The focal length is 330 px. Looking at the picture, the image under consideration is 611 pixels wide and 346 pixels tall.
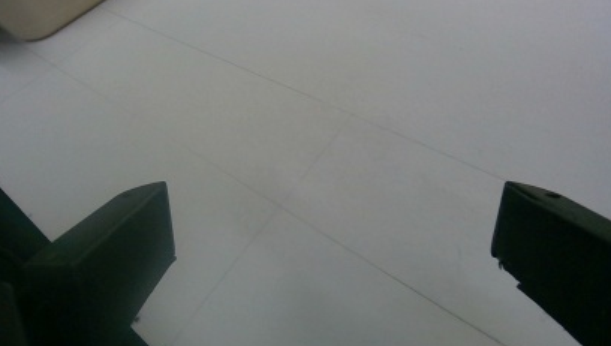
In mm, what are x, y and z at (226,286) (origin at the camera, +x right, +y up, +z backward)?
(-47, -68, -193)

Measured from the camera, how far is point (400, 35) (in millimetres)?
295

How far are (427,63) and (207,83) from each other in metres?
0.192

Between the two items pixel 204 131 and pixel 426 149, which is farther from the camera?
pixel 204 131

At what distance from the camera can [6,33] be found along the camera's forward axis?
0.377m

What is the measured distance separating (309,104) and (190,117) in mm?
100

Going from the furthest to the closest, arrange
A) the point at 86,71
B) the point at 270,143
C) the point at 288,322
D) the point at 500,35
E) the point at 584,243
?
the point at 86,71, the point at 500,35, the point at 270,143, the point at 288,322, the point at 584,243

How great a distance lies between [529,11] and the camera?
292 millimetres

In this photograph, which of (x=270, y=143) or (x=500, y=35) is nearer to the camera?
(x=270, y=143)

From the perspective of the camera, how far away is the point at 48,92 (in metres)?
0.312

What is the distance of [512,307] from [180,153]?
238 mm

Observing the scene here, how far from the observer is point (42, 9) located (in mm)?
345

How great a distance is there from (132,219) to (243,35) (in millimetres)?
295

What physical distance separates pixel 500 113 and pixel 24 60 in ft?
1.522

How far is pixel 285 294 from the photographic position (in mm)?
187

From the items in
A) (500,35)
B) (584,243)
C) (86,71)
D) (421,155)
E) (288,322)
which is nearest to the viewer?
(584,243)

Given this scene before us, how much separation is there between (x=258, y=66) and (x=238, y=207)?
5.57 inches

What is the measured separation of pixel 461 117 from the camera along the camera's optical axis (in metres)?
0.239

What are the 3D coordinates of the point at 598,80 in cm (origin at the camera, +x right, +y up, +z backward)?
(21.7, 6.9, -24.3)

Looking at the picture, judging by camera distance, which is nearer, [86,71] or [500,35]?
[500,35]

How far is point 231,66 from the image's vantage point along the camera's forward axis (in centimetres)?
30.0

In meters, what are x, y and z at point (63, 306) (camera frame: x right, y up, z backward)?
(-0.042, -0.023, -0.055)

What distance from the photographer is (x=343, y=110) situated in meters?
0.256
